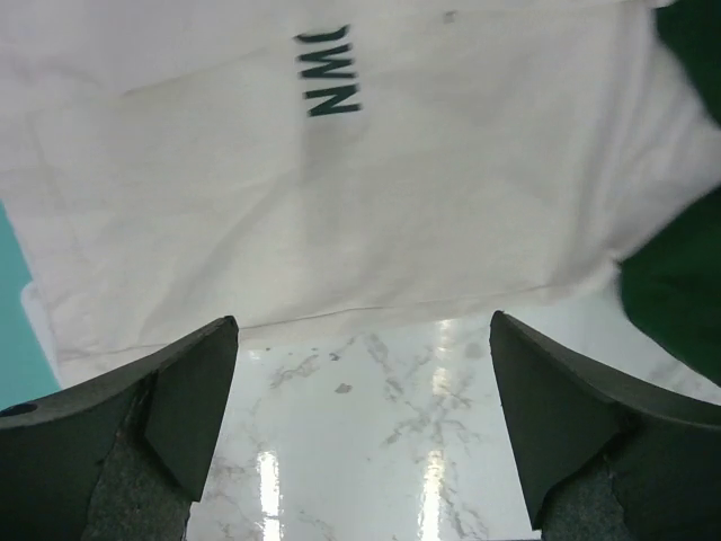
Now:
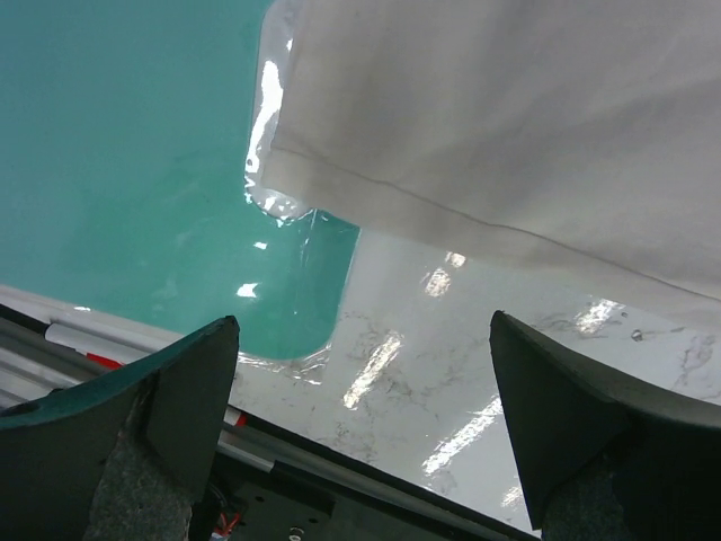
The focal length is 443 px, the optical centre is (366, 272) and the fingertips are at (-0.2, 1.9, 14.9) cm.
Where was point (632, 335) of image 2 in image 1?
[331, 358]
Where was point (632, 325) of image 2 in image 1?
[325, 352]
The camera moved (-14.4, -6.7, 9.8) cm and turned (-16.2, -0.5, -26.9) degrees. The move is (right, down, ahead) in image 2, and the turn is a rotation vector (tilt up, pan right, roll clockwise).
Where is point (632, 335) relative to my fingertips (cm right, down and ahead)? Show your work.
Match in image 1: (331, 358)
Lens distortion: small
Without the rotation = (331, 358) rotated by (16.2, 0.5, 26.9) degrees = (329, 212)
Parallax in x = 329 - 632 = -303 px
Pixels from centre = 329 - 366 = -37 px
Depth = (focal length · move right - pixels from centre · move ahead) / parallax = (443 · (-14.4) - (-37) · 9.8) / (-303) = (-6379.2 - (-362.6)) / (-303) = -6016.6 / (-303) = 19.9 cm
Right of the camera ≈ 12.1 cm
Down from the camera ≈ 2.9 cm
Offset = (right, down, depth) - fingertips = (12.1, 2.9, 19.9) - (-0.2, 1.9, 14.9) = (12.3, 1.0, 5.0) cm
Would the fingertips close on that exact spot? no
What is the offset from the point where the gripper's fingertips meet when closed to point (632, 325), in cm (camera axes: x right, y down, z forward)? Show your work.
Match in image 1: (325, 352)
Lens distortion: small
Without the rotation = (325, 352) rotated by (16.2, 0.5, 26.9) degrees = (326, 204)
Parallax in x = 326 - 632 = -306 px
Pixels from centre = 326 - 366 = -40 px
Depth = (focal length · move right - pixels from centre · move ahead) / parallax = (443 · (-14.4) - (-40) · 9.8) / (-306) = (-6379.2 - (-392)) / (-306) = -5987.2 / (-306) = 19.6 cm
Right of the camera = (x - centre x) · depth / focal length = (632 - 366) · 19.6 / 443 = 11.8 cm
Down from the camera = (y - centre y) · depth / focal length = (325 - 272) · 19.6 / 443 = 2.3 cm
Offset = (right, down, depth) - fingertips = (11.8, 2.3, 19.6) - (-0.2, 1.9, 14.9) = (12.0, 0.4, 4.7) cm
Would the fingertips close on that exact spot? no
